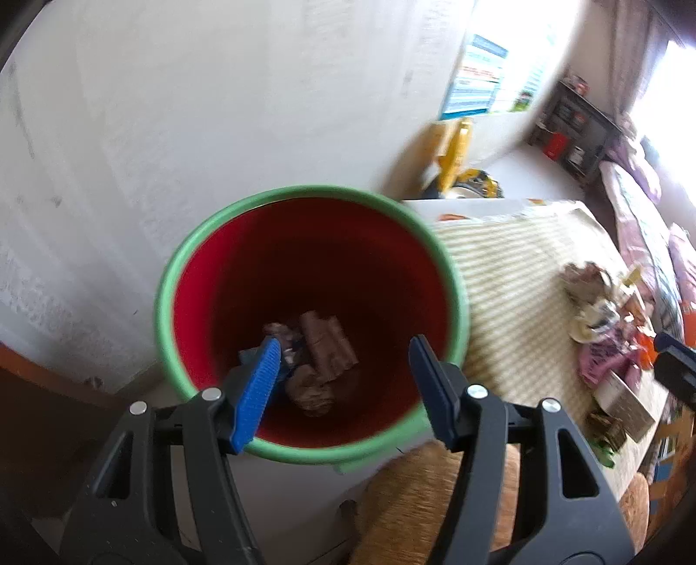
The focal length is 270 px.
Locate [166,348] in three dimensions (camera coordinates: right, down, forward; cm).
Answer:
(-11.9, 5.0, 14.4)

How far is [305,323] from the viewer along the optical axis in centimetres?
34.0

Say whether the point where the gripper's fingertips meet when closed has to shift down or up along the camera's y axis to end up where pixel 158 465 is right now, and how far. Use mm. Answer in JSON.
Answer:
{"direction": "down", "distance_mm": 20}

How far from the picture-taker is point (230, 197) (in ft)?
1.200

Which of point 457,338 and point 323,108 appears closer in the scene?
point 457,338

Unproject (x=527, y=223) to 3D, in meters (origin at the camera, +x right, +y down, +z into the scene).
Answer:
(0.277, -0.076, 0.337)

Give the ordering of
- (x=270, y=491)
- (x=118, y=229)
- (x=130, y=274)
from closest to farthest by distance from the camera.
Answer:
(x=118, y=229), (x=130, y=274), (x=270, y=491)

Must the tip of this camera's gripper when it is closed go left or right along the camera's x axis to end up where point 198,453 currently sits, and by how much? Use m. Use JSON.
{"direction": "left", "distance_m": 0.036}

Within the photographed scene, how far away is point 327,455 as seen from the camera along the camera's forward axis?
0.450ft

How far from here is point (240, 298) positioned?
12.16 inches

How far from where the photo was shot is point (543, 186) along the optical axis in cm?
138.7

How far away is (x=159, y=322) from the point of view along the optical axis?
153mm

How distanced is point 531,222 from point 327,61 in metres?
0.387

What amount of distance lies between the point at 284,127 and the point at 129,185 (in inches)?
9.00

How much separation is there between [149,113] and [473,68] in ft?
2.492

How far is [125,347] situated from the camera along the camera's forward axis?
375mm

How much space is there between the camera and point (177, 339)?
0.163 meters

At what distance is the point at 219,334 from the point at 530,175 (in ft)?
6.375

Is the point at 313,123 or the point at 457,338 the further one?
the point at 313,123

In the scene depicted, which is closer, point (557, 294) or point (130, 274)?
point (557, 294)

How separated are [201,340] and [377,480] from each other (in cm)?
19.6

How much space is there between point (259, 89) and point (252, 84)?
1.3 centimetres

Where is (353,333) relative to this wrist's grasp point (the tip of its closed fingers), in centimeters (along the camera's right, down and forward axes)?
(0.9, 4.5, 22.0)

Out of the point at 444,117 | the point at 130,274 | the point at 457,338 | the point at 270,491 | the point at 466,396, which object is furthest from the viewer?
the point at 444,117

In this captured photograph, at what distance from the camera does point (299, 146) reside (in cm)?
39.1

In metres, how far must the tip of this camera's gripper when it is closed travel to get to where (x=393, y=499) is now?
0.125

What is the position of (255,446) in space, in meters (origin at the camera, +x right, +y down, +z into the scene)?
(-0.054, 0.103, 0.129)
